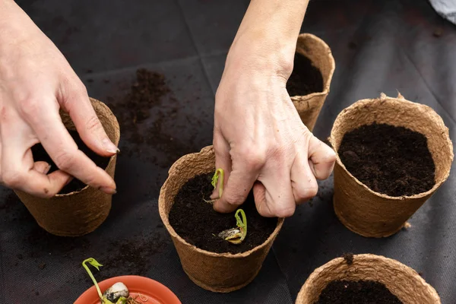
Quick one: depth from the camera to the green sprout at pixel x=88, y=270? 48.5 centimeters
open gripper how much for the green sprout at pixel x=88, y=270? 1.1 centimeters
